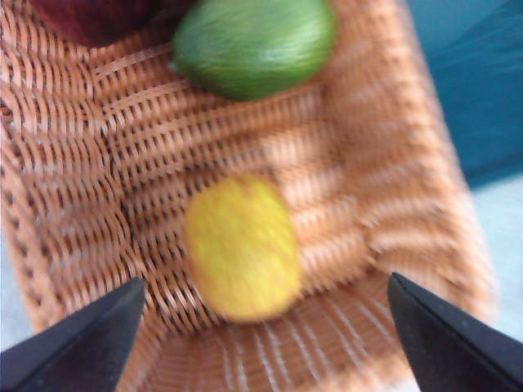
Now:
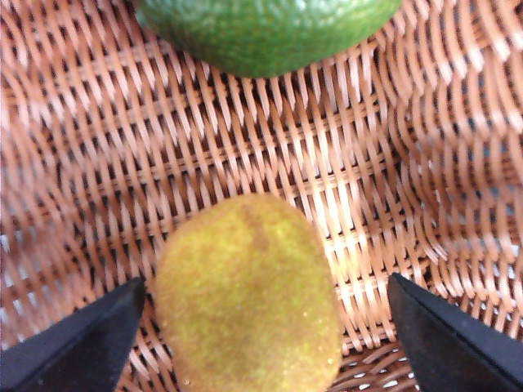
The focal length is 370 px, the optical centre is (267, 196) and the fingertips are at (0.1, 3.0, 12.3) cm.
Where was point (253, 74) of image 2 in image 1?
[243, 100]
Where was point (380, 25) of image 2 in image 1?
[319, 70]
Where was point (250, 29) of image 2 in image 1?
[240, 72]
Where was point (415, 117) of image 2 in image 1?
[351, 126]
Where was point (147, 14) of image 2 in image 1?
[179, 63]
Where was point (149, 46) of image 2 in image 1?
[174, 84]
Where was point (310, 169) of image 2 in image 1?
[283, 164]
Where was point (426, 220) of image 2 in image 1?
[362, 197]
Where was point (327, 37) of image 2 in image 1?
[287, 77]
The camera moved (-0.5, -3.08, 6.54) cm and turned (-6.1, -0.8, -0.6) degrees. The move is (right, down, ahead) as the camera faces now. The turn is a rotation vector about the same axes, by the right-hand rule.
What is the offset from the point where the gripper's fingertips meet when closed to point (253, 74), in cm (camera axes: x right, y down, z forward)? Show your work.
Same point in image 1: (243, 100)
Lens distortion: small
Without the rotation = (243, 100) rotated by (6.1, 0.8, 0.6) degrees = (249, 56)
Disparity in y = 56 - 74 = -18 px
Pixels from centre = 56 - 196 = -140 px
Depth = (focal length * move down - pixels from centre * move ahead) / disparity = (370 * (-3.08) - (-140) * 6.54) / (-18) = (-1139.6 - (-915.6)) / (-18) = -224 / (-18) = 12.4 cm
Right of the camera = (x - centre x) * depth / focal length = (253 - 267) * 12.4 / 370 = -0.5 cm
Down from the camera = (y - centre y) * depth / focal length = (74 - 196) * 12.4 / 370 = -4.1 cm
From the fingertips = (right, down, depth) - fingertips = (-0.5, -4.1, 12.4) - (0.1, 3.0, 12.3) = (-0.6, -7.1, 0.1) cm
Between the fingers? no
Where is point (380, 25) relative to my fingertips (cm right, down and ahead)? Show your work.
Same point in image 1: (319, 70)
Lens distortion: small
Without the rotation = (319, 70) rotated by (6.1, 0.8, 0.6) degrees = (328, 24)
Disparity in x = 328 - 380 = -52 px
Pixels from centre = 328 - 267 = 61 px
Depth = (focal length * move right - pixels from centre * move ahead) / disparity = (370 * (-0.5) - 61 * 6.54) / (-52) = (-185 - 398.94) / (-52) = -583.94 / (-52) = 11.2 cm
Right of the camera = (x - centre x) * depth / focal length = (380 - 267) * 11.2 / 370 = 3.4 cm
Down from the camera = (y - centre y) * depth / focal length = (25 - 196) * 11.2 / 370 = -5.2 cm
From the fingertips = (right, down, depth) - fingertips = (3.4, -5.2, 11.2) - (0.1, 3.0, 12.3) = (3.3, -8.2, -1.1) cm
Between the fingers? no
